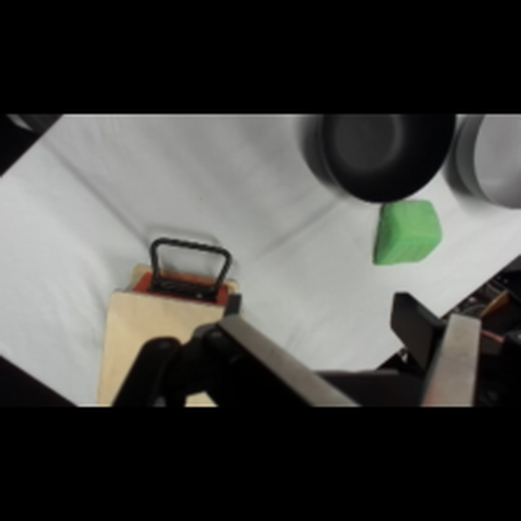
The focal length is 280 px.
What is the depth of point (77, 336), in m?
0.428
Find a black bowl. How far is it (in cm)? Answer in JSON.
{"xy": [375, 159], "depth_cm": 41.3}
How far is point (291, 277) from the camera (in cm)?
45.5
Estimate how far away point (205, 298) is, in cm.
37.1
